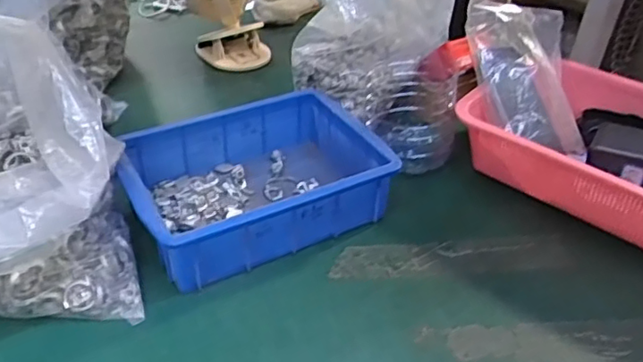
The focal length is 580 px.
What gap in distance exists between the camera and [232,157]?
656 millimetres

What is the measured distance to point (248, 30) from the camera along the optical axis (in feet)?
2.85

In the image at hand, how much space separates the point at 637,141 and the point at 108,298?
0.58 metres

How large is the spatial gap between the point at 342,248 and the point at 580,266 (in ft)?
0.76

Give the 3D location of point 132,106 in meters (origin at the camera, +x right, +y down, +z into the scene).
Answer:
(-0.248, -0.098, 0.766)

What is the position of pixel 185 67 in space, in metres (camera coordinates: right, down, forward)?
(-0.209, -0.175, 0.893)

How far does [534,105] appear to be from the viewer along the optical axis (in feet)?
2.06

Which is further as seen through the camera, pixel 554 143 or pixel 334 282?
pixel 554 143

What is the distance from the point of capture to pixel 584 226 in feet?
1.98

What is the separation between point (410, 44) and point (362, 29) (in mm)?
65

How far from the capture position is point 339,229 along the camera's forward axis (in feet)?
1.87

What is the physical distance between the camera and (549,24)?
2.260 feet

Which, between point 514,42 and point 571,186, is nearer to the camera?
point 571,186

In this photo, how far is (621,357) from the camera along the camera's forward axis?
480 millimetres

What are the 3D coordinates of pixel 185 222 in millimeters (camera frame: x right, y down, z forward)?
(-133, 40, 573)

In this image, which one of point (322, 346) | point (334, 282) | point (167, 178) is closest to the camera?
point (322, 346)

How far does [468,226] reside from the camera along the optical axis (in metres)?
0.60

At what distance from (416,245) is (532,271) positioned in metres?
0.11

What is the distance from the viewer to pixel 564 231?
597mm

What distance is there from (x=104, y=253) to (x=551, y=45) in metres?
0.54

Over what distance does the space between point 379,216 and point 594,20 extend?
368 millimetres

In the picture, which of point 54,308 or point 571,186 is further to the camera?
point 571,186

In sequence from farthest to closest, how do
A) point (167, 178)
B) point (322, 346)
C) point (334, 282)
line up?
point (167, 178), point (334, 282), point (322, 346)
